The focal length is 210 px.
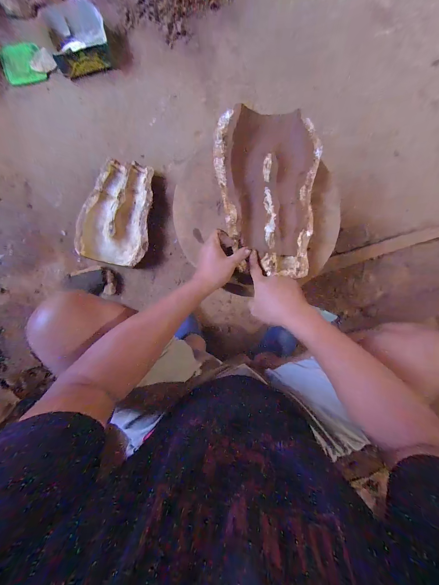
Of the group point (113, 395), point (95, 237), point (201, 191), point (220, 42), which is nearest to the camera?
point (113, 395)

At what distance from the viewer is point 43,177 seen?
0.732m

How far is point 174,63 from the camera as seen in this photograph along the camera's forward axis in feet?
2.557

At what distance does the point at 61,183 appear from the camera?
75.8 centimetres

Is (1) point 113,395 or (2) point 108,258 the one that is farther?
(2) point 108,258

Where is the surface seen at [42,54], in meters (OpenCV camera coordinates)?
(-0.615, -0.826, 0.734)

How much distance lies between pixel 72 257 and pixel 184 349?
0.570 meters

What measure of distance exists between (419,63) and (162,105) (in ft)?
3.471

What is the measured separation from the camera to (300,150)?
1.521ft

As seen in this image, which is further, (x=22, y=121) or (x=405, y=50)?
(x=405, y=50)

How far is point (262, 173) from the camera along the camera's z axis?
459mm

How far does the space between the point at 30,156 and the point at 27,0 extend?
0.495 m

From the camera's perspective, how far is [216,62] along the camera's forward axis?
2.542 ft

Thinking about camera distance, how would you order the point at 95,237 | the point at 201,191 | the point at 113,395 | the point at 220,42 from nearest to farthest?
1. the point at 113,395
2. the point at 201,191
3. the point at 95,237
4. the point at 220,42

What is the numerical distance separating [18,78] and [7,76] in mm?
28

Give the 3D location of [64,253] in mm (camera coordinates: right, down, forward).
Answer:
(-550, -137, 751)

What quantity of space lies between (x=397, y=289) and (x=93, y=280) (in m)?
1.200

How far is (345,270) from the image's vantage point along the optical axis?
85.1 cm

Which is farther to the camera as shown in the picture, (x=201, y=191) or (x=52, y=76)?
(x=52, y=76)

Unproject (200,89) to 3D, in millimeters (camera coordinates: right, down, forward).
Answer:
(-70, -734, 763)

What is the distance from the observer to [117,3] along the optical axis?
747mm

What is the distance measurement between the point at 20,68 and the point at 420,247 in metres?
1.611

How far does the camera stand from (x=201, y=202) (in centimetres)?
48.4
